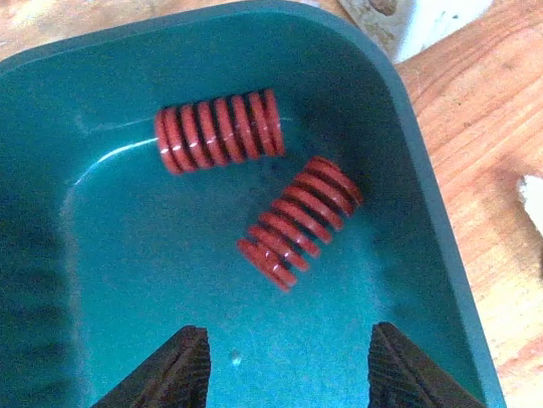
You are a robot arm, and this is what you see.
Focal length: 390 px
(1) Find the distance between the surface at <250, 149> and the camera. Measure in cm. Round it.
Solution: 17
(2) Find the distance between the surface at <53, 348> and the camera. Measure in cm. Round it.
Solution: 16
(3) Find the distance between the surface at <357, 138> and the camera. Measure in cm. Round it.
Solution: 16
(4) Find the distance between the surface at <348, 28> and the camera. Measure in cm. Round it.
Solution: 13
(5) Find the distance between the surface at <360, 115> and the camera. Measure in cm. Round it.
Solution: 15
